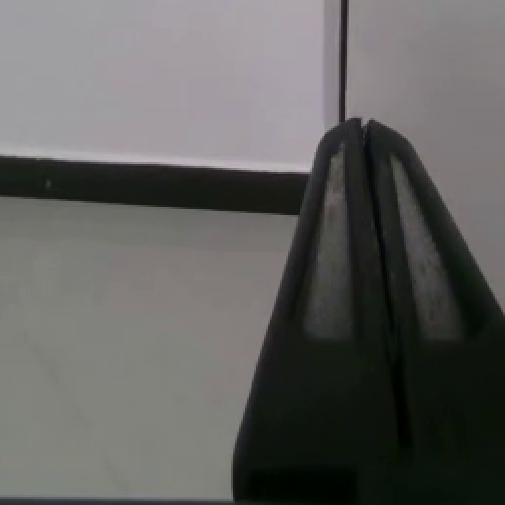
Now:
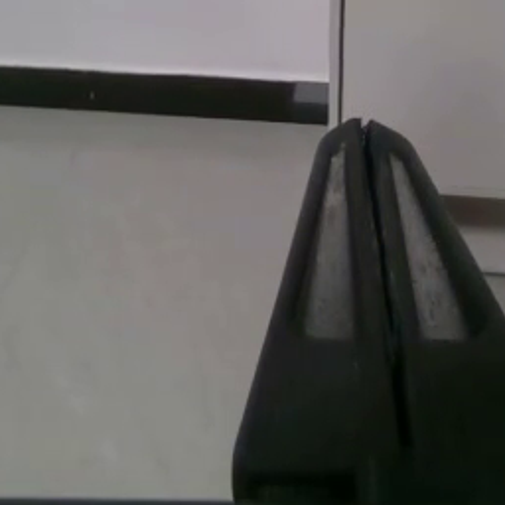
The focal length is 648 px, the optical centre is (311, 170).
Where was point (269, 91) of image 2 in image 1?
[254, 181]
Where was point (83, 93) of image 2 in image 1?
[38, 182]
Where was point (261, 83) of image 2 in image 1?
[244, 174]
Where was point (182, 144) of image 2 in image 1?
[153, 245]
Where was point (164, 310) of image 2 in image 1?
[125, 479]
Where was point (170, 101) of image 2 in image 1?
[139, 192]
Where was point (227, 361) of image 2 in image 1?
out of view
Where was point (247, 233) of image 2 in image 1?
[227, 367]
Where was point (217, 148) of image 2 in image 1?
[194, 250]
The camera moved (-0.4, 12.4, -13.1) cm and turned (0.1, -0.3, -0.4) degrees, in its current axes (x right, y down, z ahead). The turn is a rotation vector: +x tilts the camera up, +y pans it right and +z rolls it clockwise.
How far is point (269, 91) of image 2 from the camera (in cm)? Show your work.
Match in image 1: (254, 181)
Lens distortion: small
With the camera's turn undone = (254, 181) rotated by (-0.1, 0.3, 0.4) degrees = (257, 182)
Shift in y = 182 − 91 = 91 px
Pixels from centre = 182 − 170 = 12 px
Depth = (focal length × move down − pixels from centre × move ahead) ÷ shift = (648 × 12.4 − 12 × (-13.1)) ÷ 91 = (8035.2 − (-157.2)) ÷ 91 = 8192.4 ÷ 91 = 90.0 cm
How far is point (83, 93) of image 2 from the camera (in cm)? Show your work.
Match in image 1: (38, 182)
Lens distortion: small
With the camera's turn undone = (38, 182) rotated by (-0.1, 0.3, 0.4) degrees = (42, 181)
Shift in y = 181 − 93 = 88 px
Pixels from centre = 181 − 170 = 11 px
Depth = (focal length × move down − pixels from centre × move ahead) ÷ shift = (648 × 12.4 − 11 × (-13.1)) ÷ 88 = (8035.2 − (-144.1)) ÷ 88 = 8179.3 ÷ 88 = 92.9 cm
